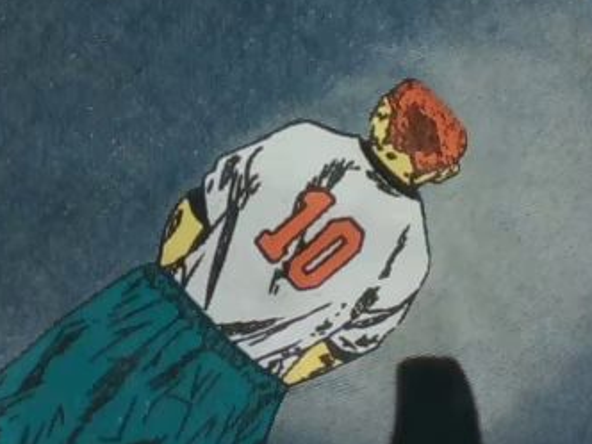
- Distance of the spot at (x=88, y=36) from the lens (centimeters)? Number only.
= 20.8
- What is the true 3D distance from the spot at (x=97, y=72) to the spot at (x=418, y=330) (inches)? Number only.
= 3.3
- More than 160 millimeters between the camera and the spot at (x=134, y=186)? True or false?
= true
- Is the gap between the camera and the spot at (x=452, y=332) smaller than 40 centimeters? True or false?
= true
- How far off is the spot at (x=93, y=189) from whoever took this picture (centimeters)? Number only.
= 21.5
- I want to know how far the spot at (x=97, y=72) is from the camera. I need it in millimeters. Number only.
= 209
